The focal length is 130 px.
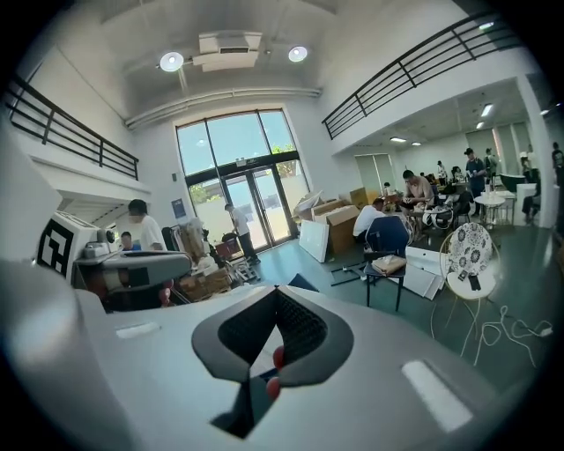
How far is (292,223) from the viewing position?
4052 mm

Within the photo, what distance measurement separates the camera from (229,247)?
3.092 meters

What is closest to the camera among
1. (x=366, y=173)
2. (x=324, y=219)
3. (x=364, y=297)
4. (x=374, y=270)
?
(x=374, y=270)

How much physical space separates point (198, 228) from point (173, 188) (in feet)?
4.322

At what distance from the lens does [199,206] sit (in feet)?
10.657

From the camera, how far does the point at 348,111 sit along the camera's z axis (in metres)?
2.982

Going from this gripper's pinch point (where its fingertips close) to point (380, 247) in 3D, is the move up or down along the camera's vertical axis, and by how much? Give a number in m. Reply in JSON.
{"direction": "down", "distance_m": 0.211}

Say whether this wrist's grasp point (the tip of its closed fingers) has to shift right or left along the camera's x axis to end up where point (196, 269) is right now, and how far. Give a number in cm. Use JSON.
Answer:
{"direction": "left", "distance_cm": 143.8}

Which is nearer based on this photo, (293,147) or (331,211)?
(331,211)

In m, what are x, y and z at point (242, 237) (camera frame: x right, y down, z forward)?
(-0.926, 0.370, 3.176)

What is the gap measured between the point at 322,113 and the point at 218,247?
533.0cm

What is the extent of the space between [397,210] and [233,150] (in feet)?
19.321

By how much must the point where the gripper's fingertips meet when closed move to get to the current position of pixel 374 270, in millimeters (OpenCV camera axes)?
(871, 395, 936)

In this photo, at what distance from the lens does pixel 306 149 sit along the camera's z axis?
381.8 cm

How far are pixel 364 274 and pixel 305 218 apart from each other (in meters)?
2.007

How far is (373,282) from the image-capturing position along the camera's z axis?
4.501 feet

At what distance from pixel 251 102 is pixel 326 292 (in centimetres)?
500.3

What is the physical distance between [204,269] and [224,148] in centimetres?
319.9

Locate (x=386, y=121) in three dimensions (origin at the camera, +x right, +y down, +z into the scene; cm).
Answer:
(235.5, -226.0, 208.7)

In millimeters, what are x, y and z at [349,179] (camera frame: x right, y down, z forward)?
(2452, -1540, 4367)

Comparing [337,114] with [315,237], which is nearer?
[315,237]

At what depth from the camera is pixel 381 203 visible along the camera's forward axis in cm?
196.6

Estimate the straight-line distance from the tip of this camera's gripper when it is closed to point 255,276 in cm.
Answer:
260.2

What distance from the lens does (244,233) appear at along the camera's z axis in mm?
3150

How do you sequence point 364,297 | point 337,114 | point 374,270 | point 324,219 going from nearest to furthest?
point 374,270, point 364,297, point 324,219, point 337,114

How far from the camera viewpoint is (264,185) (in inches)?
149.03

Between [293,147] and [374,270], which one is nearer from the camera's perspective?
[374,270]
